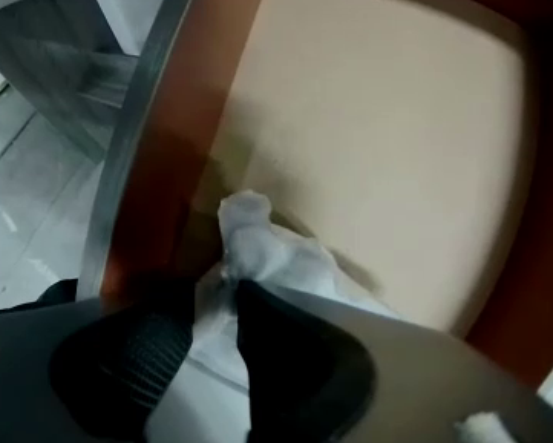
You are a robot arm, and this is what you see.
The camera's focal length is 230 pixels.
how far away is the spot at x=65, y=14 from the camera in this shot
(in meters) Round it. 0.27 m
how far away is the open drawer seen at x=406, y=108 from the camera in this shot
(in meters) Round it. 0.10 m
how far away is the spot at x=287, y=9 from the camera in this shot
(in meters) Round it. 0.09 m
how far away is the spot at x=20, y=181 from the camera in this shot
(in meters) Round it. 0.44 m
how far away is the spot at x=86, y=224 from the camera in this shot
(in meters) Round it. 0.61 m
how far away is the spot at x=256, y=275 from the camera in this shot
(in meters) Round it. 0.11 m
